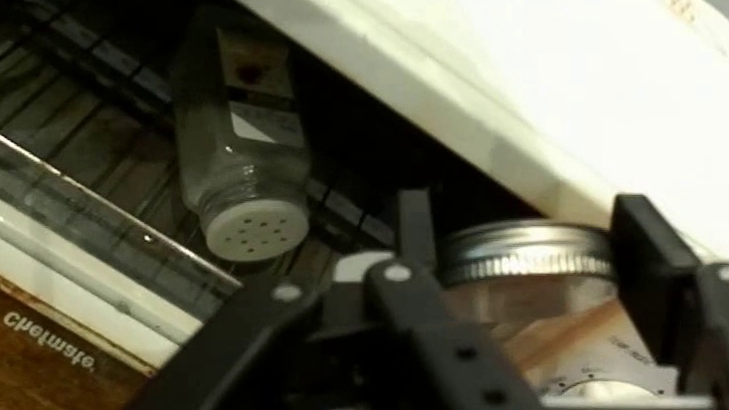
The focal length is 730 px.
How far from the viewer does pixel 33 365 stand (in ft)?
0.991

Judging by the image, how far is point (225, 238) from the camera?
0.280 m

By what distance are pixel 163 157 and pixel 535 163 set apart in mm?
223

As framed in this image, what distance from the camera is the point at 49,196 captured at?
1.060 ft

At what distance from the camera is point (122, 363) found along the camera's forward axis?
0.973ft

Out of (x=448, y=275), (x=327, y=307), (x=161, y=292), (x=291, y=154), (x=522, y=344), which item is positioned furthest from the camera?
(x=161, y=292)

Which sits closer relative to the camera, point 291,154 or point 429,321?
point 429,321

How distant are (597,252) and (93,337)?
21.3 centimetres

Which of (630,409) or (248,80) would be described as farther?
(248,80)

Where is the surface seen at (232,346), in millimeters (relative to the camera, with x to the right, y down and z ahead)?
(-19, 20, 106)

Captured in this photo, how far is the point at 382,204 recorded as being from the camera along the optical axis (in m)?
0.377

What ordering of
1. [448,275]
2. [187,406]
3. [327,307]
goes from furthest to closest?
[448,275], [327,307], [187,406]

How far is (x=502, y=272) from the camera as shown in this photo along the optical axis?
6.02 inches

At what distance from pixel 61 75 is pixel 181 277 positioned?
12.1 cm

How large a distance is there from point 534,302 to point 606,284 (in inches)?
0.69

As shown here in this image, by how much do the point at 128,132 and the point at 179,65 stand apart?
60mm

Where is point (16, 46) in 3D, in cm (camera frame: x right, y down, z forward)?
(-16.9, -7.7, 35.5)

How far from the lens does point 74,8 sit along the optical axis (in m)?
0.346

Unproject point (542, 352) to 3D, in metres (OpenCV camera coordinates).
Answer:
(0.058, 0.048, 0.238)

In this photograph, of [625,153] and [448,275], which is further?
[625,153]

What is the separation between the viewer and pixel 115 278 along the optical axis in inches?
11.94

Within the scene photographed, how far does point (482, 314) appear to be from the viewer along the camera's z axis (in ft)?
0.567

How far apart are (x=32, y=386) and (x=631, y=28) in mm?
274
